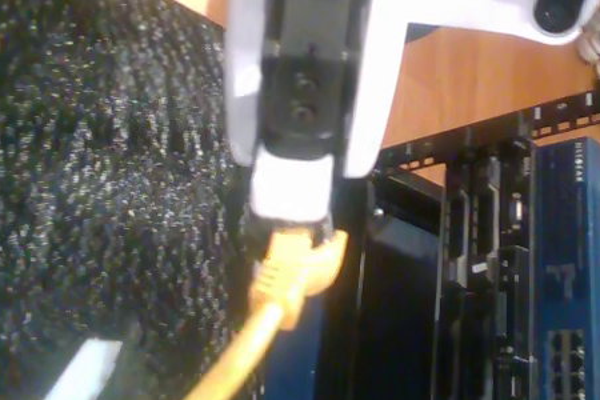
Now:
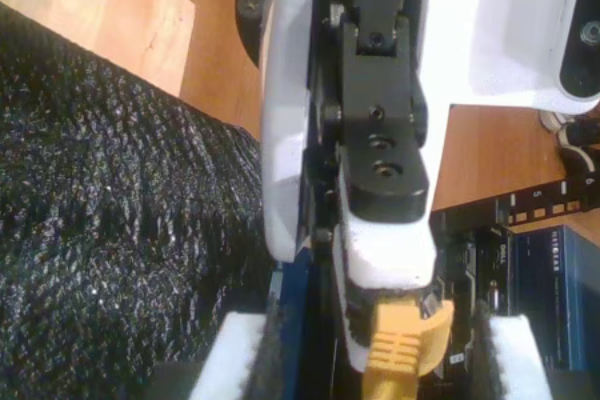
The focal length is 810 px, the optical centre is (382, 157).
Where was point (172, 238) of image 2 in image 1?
[199, 151]
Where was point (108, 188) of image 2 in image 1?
[135, 102]
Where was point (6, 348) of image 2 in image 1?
[39, 253]
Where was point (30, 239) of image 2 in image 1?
[59, 149]
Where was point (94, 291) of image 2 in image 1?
[124, 201]
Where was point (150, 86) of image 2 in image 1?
[174, 2]
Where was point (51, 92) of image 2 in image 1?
[76, 6]
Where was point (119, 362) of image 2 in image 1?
[150, 269]
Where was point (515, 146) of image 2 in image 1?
[551, 78]
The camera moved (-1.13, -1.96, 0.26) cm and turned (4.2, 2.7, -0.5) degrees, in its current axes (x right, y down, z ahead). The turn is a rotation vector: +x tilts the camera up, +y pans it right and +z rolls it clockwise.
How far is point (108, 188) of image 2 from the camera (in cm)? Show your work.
In image 1: (135, 102)
Lens distortion: small
With the camera's turn undone = (135, 102) rotated by (-4.2, -2.7, 0.5) degrees = (94, 159)
Shift in y = 159 − 188 = -29 px
Pixels from centre = 159 − 157 = 2 px
Depth = (focal length × move down − pixels from centre × move ahead) ÷ shift = (810 × (-1.96) − 2 × 0.26) ÷ (-29) = (-1587.6 − 0.52) ÷ (-29) = -1588.12 ÷ (-29) = 54.8 cm
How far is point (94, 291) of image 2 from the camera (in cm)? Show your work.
In image 1: (124, 201)
Lens distortion: small
With the camera's turn undone = (124, 201) rotated by (-4.2, -2.7, 0.5) degrees = (79, 260)
Shift in y = 260 − 291 = -31 px
Pixels from centre = 260 − 157 = 103 px
Depth = (focal length × move down − pixels from centre × move ahead) ÷ shift = (810 × (-1.96) − 103 × 0.26) ÷ (-31) = (-1587.6 − 26.78) ÷ (-31) = -1614.38 ÷ (-31) = 52.1 cm
